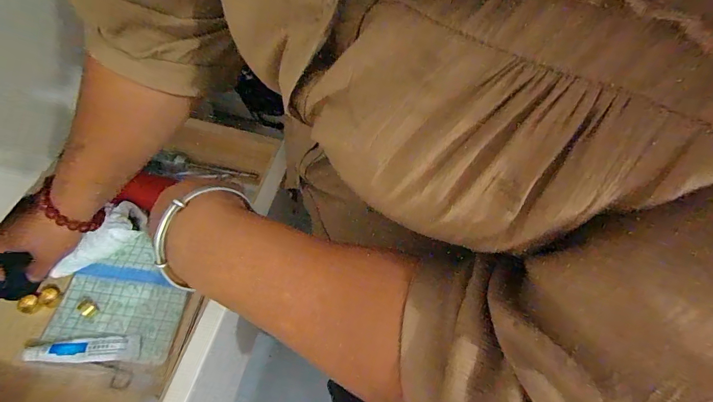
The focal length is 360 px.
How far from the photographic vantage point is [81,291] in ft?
1.329

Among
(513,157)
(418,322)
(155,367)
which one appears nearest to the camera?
(513,157)

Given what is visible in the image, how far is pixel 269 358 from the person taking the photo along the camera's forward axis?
53.6 centimetres

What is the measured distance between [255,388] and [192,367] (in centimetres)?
27.6

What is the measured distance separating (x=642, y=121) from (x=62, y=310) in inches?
20.35

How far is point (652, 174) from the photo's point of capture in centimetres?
8.3

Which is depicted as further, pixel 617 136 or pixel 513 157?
pixel 513 157

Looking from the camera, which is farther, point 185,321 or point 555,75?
point 185,321

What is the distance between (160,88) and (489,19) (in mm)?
274

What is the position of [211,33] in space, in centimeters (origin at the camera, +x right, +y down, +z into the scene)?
(-10.7, -12.3, 26.5)

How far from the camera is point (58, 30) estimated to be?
33.2 centimetres

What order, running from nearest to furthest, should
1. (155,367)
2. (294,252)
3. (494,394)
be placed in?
1. (494,394)
2. (294,252)
3. (155,367)

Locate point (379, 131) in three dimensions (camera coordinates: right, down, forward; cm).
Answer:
(0.9, -2.6, 13.3)

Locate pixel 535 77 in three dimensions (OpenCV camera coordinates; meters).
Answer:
(0.046, -0.032, 0.093)

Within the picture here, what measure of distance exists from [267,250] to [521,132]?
0.131 m

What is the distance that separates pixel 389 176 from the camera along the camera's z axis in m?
0.140

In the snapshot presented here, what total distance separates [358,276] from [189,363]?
18.6cm

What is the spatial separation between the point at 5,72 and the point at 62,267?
0.201 metres

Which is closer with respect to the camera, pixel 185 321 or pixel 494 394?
pixel 494 394

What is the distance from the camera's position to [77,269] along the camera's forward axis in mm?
402

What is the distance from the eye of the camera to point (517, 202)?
0.111m

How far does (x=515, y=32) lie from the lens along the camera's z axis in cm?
9.3

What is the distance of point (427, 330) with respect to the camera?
152mm
